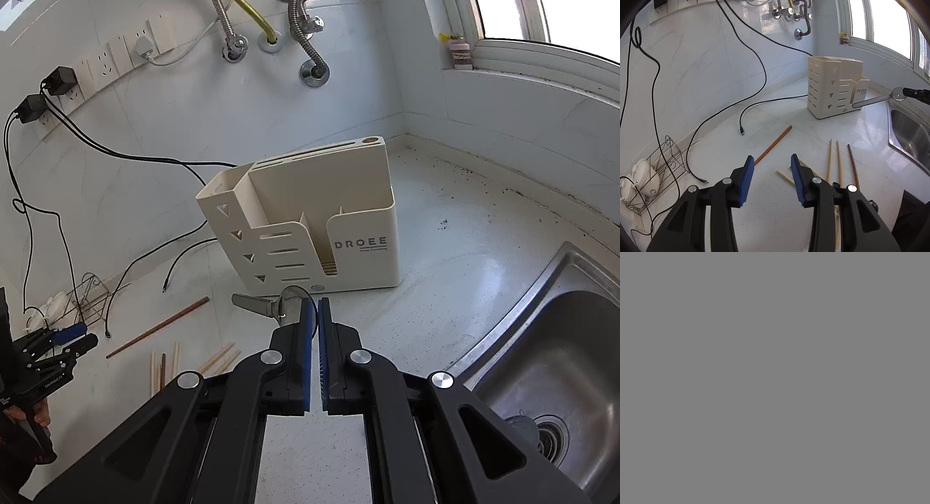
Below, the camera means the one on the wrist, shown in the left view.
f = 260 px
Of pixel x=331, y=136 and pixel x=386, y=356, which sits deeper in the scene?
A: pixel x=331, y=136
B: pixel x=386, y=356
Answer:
A: pixel x=331, y=136
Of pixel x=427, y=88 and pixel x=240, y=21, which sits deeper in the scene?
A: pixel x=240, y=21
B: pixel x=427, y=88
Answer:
B: pixel x=427, y=88
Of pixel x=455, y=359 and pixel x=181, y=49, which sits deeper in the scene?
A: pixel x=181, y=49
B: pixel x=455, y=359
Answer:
A: pixel x=181, y=49
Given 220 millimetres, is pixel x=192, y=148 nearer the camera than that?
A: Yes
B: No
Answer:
B: No
